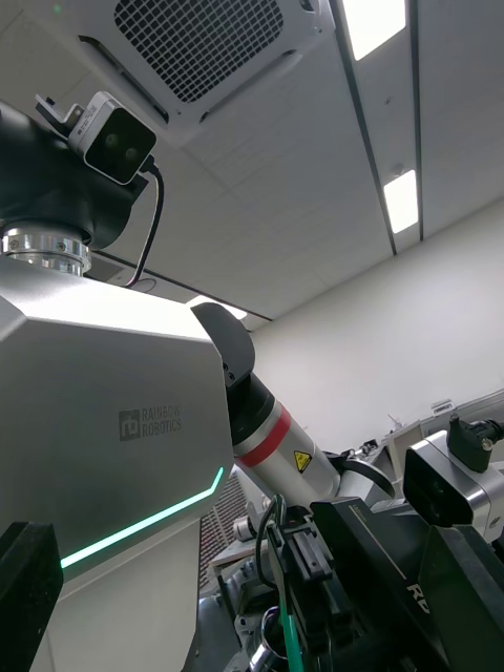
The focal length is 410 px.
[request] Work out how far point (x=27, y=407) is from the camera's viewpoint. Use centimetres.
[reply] The distance from the camera to point (x=27, y=407) is 16.9 centimetres.
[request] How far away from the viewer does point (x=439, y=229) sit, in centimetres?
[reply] Point (x=439, y=229) appears at a camera distance of 494.9 centimetres.
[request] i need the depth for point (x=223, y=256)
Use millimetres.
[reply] The camera is separated from point (x=223, y=256) by 3693 millimetres.
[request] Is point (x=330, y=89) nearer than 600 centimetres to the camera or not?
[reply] Yes
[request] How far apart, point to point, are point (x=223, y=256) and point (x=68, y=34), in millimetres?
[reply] The estimated distance from point (x=68, y=34) to point (x=223, y=256) is 2289 millimetres.
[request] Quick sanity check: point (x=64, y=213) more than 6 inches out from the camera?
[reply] Yes
